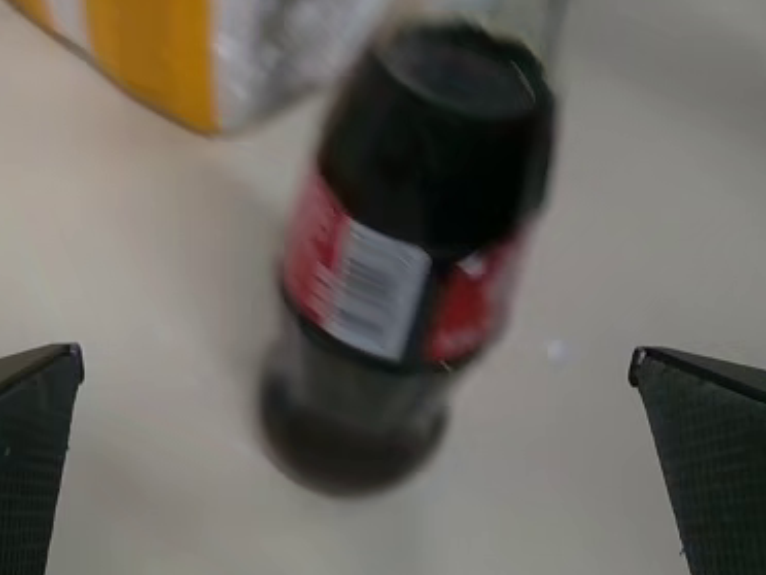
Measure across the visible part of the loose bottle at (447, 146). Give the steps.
Actual size ≈ 4.4 cm
Edge pixels: (332, 111), (548, 177)
Apparent size = sqrt((548 - 332)^2 + (177 - 111)^2) = 226 px
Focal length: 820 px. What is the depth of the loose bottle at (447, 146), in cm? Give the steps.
Depth = focal length * actual size / apparent size = 820 * 4.4 / 226 = 16.0 cm
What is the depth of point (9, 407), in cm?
7.9
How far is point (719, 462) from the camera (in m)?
0.083
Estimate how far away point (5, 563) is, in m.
0.077
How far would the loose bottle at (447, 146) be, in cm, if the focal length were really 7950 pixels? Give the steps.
Depth = focal length * actual size / apparent size = 7950 * 4.4 / 226 = 154.8 cm
